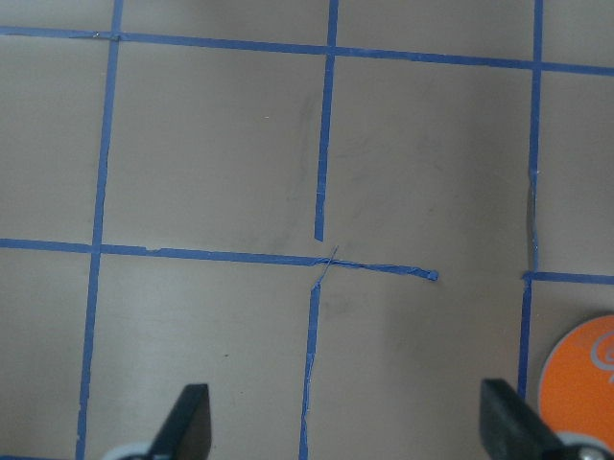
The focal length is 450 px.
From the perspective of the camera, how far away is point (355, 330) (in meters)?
0.497

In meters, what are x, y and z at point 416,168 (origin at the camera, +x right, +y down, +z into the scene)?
(0.122, -0.072, 0.502)

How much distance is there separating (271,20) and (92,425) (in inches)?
19.39

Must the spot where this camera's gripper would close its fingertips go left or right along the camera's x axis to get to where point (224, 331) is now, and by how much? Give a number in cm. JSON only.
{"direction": "left", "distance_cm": 10.6}

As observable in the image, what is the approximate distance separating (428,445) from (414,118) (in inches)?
14.45

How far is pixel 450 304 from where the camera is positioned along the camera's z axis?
0.500 metres

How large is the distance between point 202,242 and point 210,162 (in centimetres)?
9.0

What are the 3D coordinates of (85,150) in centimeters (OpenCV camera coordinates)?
(-24.7, -9.0, 49.4)

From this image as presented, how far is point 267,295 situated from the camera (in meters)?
0.495

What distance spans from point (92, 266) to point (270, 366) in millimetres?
225

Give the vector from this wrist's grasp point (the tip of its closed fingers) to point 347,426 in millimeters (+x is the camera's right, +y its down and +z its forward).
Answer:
(32, 160, 334)

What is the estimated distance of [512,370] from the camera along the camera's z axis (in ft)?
1.640

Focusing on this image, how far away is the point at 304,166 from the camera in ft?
1.637

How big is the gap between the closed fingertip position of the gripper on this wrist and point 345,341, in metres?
0.343

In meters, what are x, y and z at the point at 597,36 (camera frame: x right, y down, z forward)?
(0.332, -0.224, 0.508)

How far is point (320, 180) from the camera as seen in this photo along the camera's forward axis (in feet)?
1.638

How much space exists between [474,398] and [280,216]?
0.978 ft

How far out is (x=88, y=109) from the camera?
49.5 cm

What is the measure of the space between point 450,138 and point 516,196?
10.0 centimetres

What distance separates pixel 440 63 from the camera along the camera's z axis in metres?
0.504

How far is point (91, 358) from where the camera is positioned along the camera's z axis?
19.26 inches

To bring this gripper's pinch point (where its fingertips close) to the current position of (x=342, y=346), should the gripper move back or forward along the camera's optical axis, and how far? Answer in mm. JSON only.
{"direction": "forward", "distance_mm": 336}
